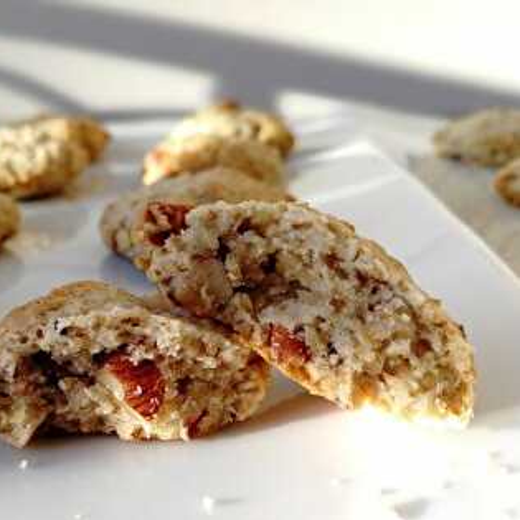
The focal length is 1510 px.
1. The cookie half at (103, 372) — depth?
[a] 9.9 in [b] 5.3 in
[a]
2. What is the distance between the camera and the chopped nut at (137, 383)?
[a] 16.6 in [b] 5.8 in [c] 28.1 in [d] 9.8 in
[d]
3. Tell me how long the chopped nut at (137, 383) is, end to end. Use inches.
0.5 in
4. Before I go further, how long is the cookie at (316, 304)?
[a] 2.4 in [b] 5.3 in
[a]
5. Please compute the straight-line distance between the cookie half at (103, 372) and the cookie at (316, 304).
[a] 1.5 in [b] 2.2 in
[a]
